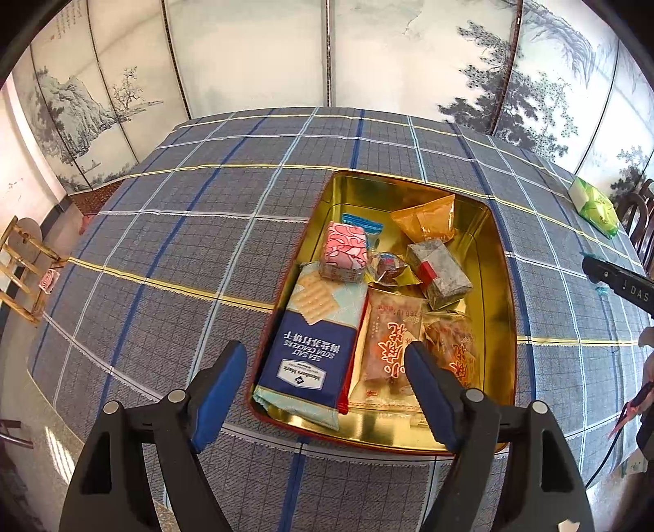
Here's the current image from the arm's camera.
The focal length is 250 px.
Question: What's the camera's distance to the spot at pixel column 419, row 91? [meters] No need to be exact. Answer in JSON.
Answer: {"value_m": 0.51}

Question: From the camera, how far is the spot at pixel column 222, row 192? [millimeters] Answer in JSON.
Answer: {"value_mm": 311}

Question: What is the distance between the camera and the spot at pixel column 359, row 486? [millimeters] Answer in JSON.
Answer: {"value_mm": 136}

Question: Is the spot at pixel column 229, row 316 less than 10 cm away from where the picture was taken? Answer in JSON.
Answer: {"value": false}

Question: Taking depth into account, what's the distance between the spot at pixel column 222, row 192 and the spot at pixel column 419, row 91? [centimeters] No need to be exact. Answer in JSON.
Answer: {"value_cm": 60}

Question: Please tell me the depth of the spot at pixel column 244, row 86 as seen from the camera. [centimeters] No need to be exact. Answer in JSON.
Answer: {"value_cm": 57}

